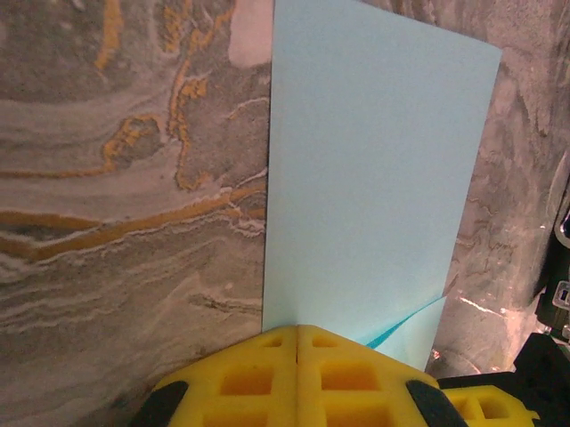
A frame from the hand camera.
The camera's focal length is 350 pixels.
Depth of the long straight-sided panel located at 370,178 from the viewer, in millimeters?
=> Roughly 98 millimeters.
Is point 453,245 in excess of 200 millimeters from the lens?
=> no
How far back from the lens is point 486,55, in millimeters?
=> Around 129 millimeters.
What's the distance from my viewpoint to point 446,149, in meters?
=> 0.127 meters from the camera.
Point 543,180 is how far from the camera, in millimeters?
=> Estimated at 246 millimeters.
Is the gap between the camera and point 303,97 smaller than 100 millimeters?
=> yes
